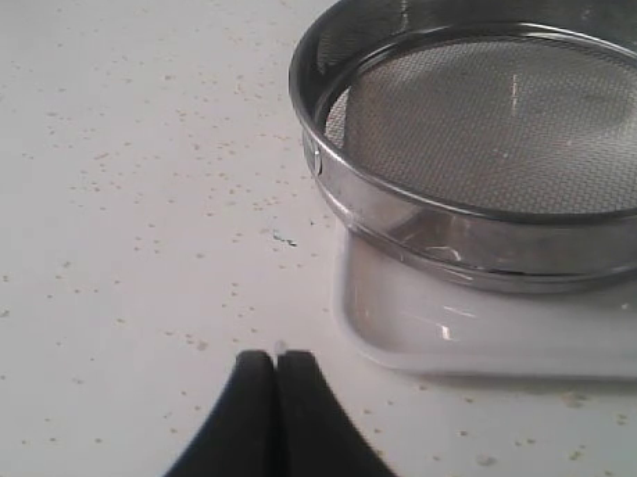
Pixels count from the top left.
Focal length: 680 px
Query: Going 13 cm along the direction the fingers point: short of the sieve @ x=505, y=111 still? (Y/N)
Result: Y
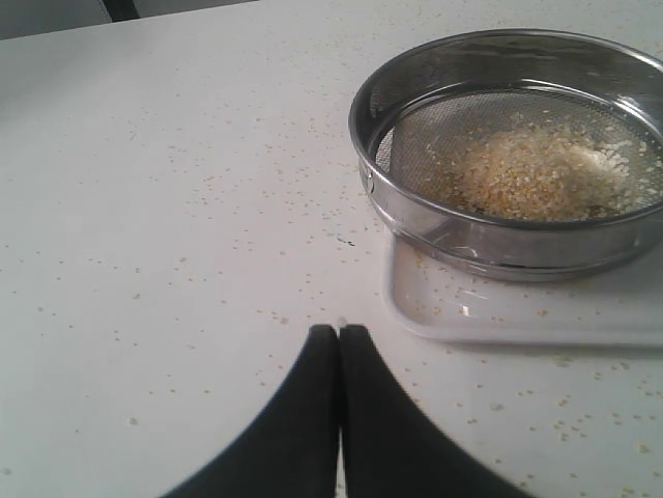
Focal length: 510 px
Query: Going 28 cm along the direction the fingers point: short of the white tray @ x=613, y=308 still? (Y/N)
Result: N
